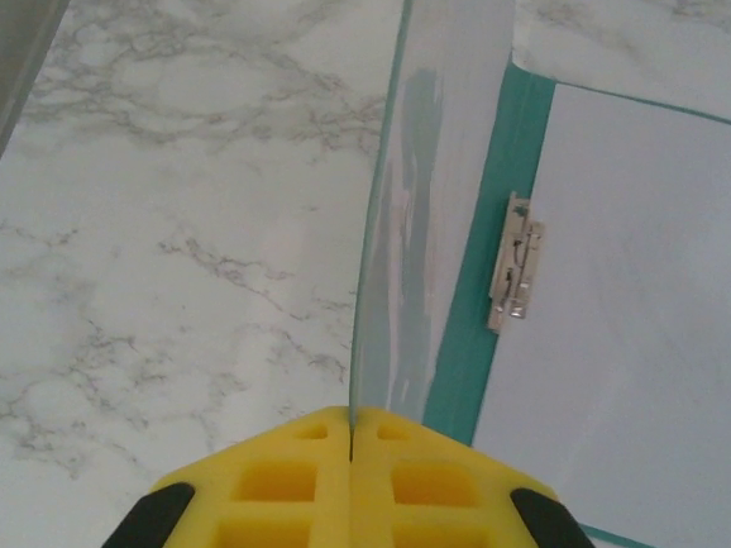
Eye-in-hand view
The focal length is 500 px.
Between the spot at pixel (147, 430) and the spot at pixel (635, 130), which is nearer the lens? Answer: the spot at pixel (147, 430)
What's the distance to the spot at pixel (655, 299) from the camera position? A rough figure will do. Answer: approx. 34 centimetres
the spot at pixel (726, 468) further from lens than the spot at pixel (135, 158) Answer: no
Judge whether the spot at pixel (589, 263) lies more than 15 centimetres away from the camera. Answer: yes
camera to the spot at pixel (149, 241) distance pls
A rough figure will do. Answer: approx. 35 centimetres
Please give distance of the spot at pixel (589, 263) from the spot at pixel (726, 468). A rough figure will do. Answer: approx. 15 centimetres
